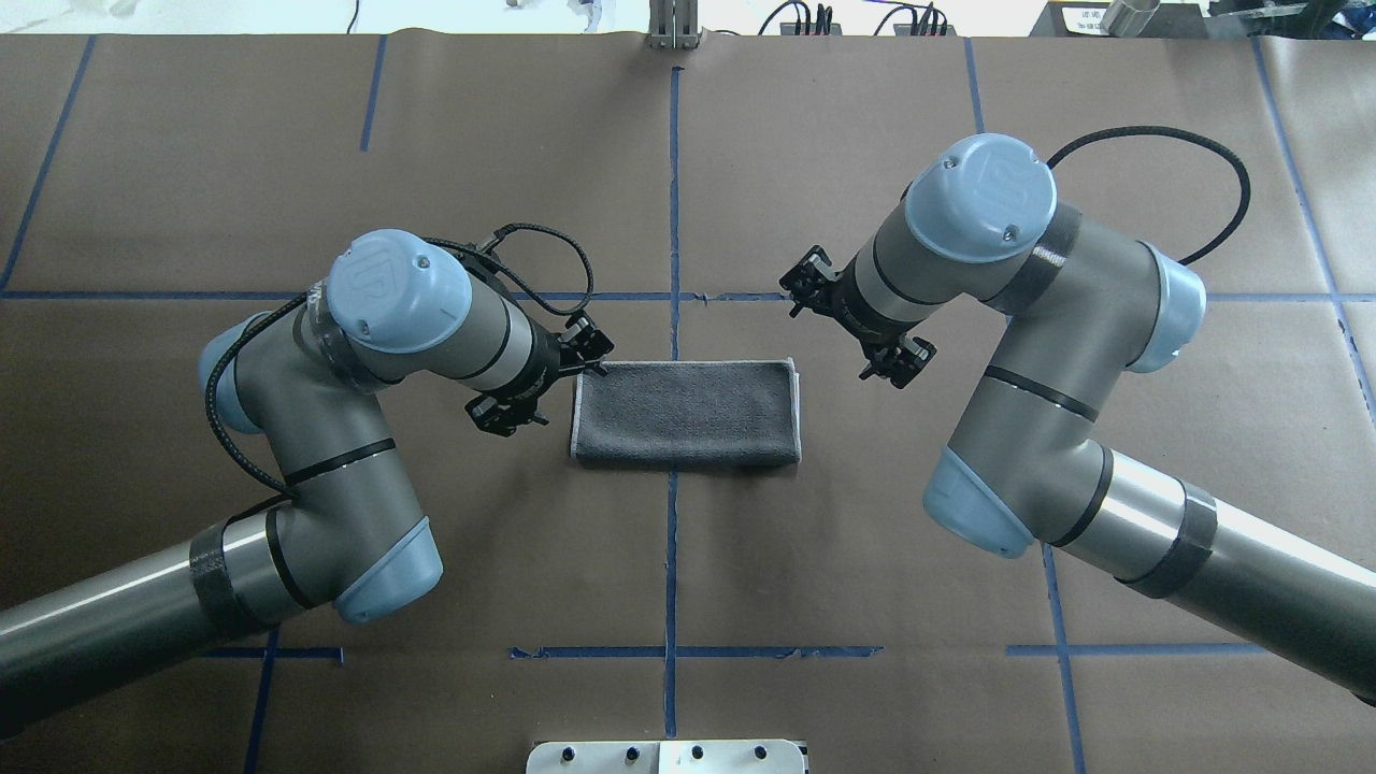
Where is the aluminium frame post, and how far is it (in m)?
(673, 24), 0.992 m
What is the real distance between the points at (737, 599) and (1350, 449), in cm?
70.5
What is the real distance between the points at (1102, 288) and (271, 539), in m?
0.550
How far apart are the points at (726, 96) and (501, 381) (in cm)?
59.6
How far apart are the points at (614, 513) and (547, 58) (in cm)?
63.2
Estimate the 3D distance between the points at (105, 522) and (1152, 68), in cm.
139.6
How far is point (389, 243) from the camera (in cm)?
46.6
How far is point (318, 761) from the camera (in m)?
0.714
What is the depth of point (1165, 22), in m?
1.093
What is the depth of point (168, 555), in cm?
49.0
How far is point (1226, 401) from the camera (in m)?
0.856
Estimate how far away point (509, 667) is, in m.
0.754
